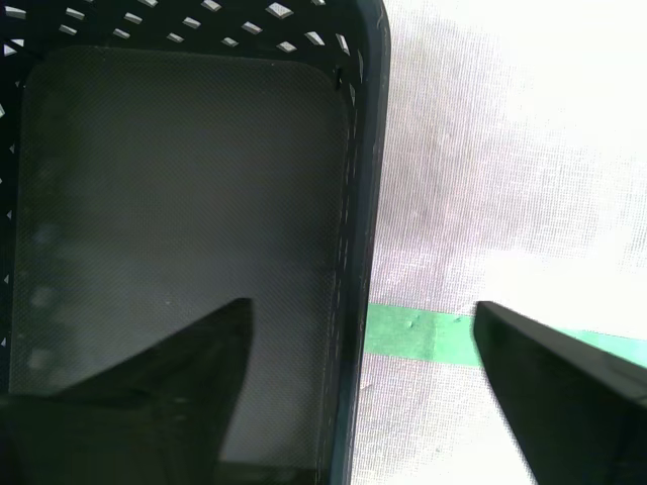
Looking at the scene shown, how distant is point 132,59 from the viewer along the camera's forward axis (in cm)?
14.2

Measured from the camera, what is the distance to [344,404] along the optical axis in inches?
3.62

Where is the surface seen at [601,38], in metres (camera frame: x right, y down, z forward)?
(0.098, -0.074, 0.140)

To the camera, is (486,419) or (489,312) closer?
(489,312)

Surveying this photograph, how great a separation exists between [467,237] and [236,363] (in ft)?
0.320

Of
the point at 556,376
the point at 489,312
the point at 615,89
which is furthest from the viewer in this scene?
the point at 615,89

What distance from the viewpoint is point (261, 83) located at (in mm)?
142

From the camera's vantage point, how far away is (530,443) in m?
0.080

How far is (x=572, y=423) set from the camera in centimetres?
6.8

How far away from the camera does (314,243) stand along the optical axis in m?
0.145

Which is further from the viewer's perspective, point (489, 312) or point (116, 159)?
point (116, 159)

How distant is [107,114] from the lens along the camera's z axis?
14.4 cm

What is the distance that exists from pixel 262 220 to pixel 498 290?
9.2 centimetres

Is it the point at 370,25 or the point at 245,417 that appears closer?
the point at 370,25

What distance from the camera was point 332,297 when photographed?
0.146 meters

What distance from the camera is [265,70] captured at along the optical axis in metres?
0.141

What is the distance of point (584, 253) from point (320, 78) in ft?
0.385

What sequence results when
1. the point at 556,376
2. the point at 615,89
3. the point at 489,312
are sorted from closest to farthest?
the point at 556,376 < the point at 489,312 < the point at 615,89

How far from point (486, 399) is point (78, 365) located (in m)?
0.158

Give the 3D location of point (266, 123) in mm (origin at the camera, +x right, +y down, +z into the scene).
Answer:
(-23, -44, 143)

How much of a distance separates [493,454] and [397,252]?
88 millimetres

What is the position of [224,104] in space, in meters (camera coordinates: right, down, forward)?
(-0.038, -0.051, 0.142)

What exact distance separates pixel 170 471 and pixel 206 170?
0.106 metres
